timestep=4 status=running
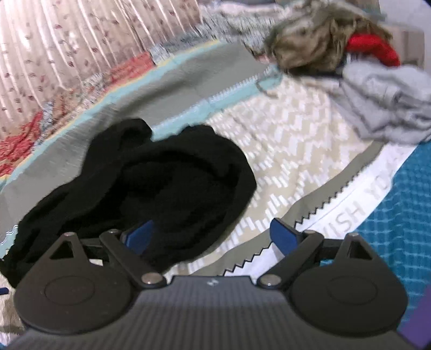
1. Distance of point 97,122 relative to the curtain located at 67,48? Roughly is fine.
About 34 inches.
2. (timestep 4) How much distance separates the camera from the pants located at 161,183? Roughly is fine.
Around 8 inches.
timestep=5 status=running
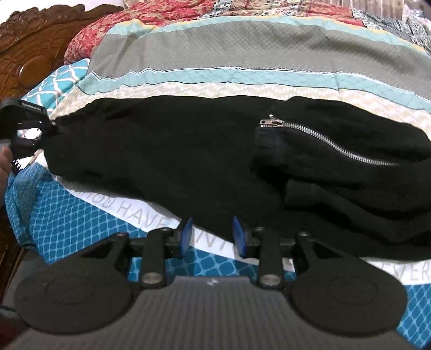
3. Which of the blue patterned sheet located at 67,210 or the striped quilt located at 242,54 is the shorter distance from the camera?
Looks like the blue patterned sheet.
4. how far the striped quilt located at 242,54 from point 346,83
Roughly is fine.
Somewhere around 11 inches.
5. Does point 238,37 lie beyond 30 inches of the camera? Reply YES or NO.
NO.
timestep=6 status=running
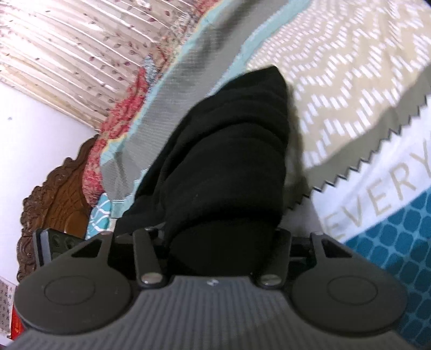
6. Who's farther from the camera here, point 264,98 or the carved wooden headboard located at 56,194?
The carved wooden headboard located at 56,194 is farther.
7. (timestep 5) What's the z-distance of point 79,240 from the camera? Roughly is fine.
Looks like 7 inches.
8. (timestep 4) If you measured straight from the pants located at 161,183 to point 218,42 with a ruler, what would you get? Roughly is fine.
I'd say 19 inches.
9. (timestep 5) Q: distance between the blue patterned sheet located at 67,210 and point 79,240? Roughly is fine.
approx 2 inches
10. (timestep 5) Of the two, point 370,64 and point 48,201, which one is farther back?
My answer is point 370,64.
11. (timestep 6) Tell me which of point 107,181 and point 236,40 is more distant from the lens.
I'd go with point 107,181.
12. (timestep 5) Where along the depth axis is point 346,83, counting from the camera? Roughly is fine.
Maybe 11 inches.
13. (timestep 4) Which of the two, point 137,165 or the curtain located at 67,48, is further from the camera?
Farther: the curtain located at 67,48
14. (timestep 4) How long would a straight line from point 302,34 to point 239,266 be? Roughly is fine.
Roughly 13 inches.
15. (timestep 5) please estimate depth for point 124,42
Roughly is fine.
I'd estimate 25 inches.
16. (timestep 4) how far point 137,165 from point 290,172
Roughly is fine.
Straight line: 6 inches.
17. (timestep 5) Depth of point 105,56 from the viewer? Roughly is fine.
It's about 25 inches away.
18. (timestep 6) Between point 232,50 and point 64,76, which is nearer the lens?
point 232,50
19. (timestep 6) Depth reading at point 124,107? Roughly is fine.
Roughly 43 inches.
